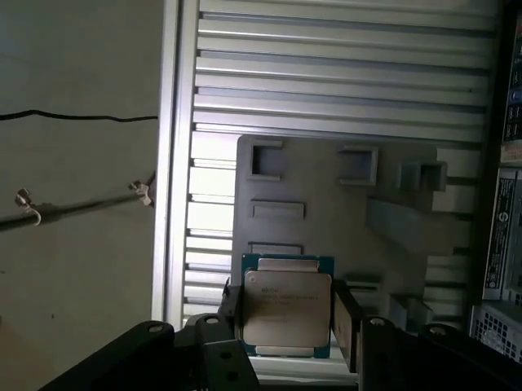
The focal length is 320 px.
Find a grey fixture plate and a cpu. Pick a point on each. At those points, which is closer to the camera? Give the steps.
Grey fixture plate: pixel (326, 204), depth ≈ 35.4 cm
Cpu: pixel (285, 305), depth ≈ 15.7 cm
Comparison: 15.7 < 35.4
Answer: cpu
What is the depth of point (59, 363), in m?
1.278
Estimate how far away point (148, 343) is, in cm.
9.5
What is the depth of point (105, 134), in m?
1.183
